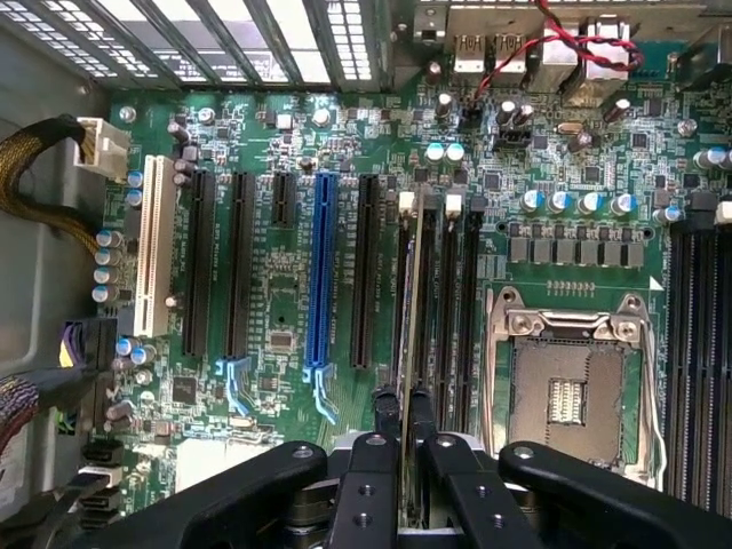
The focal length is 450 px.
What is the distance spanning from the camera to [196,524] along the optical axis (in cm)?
7.6

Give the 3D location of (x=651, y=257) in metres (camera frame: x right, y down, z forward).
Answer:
(0.131, -0.010, 0.205)

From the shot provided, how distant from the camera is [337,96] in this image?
22.0 cm

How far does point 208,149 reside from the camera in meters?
0.224

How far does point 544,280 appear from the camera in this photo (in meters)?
0.208

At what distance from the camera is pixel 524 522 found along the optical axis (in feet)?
0.249

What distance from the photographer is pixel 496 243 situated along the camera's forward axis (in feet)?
0.692

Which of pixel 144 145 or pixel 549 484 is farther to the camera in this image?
pixel 144 145

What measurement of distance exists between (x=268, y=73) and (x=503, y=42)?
10.7 cm

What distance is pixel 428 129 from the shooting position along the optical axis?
216mm

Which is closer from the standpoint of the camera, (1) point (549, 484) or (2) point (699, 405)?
(1) point (549, 484)

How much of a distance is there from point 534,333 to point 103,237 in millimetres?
211

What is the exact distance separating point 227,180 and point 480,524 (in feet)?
0.637

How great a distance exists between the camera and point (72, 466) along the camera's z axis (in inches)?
8.64

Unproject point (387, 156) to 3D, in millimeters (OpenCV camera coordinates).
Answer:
(11, -60, 217)

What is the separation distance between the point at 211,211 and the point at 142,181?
1.44 inches

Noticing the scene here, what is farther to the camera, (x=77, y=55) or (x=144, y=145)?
(x=144, y=145)

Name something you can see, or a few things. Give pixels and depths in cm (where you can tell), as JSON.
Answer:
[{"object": "ram", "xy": [407, 297]}, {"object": "green motherboard", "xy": [275, 297], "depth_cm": 22.0}]
